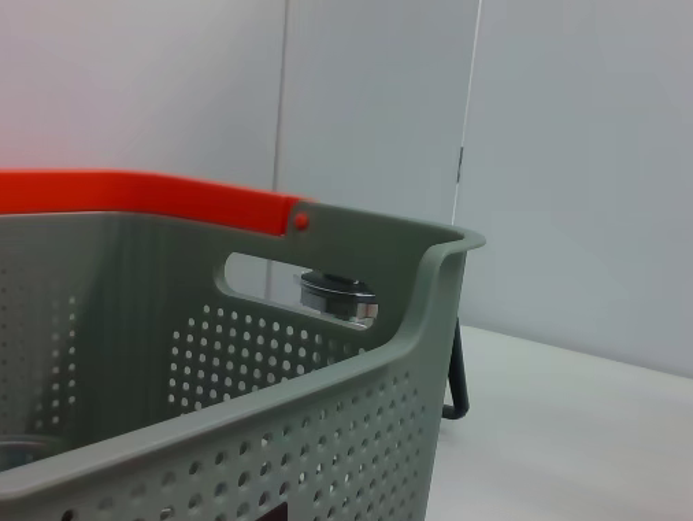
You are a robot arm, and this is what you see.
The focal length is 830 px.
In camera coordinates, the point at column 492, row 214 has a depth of 0.96 metres.
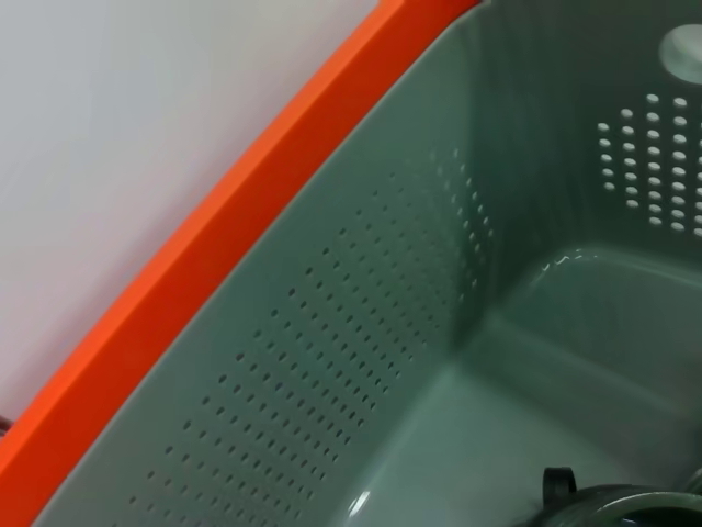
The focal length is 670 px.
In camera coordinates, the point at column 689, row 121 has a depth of 0.25 metres.
